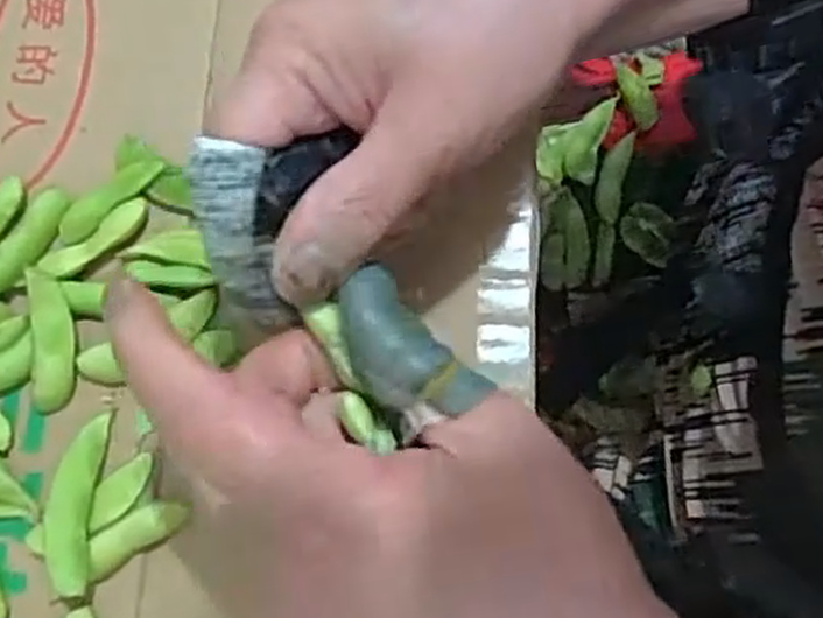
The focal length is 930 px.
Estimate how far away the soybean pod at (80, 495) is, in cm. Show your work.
Opposite edges: (96, 414), (69, 602)
Physical size ≈ 5.7 cm
Size in the image = √((96 - 69)² + (602 - 414)²) = 190 px
Depth = focal length × physical size / size in the image = 930 × 5.7 / 190 = 27.9 cm
